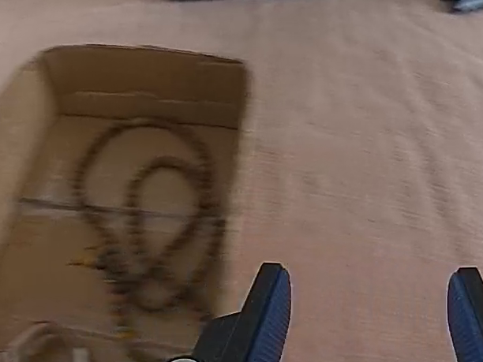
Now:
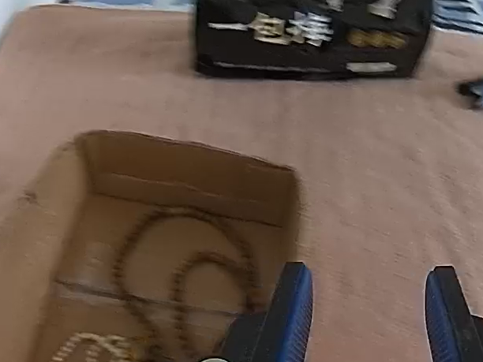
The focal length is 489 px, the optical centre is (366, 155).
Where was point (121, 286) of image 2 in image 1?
[80, 197]
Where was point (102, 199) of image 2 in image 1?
[68, 119]
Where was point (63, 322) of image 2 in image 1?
[24, 239]
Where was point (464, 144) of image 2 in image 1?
[442, 45]
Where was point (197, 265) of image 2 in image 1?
[154, 171]
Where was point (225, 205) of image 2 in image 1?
[184, 110]
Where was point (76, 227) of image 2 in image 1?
[42, 147]
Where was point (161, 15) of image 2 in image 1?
out of view
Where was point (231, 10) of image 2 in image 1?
out of view
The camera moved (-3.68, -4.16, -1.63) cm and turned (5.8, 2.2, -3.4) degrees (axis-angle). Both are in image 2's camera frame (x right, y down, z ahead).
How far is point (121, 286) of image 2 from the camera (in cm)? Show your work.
In image 1: (80, 197)
Lens distortion: too large to triangulate
Estimated depth ≈ 27.7 cm
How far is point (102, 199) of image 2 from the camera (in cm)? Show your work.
In image 1: (68, 119)
Lens distortion: too large to triangulate
Estimated depth ≈ 31.9 cm
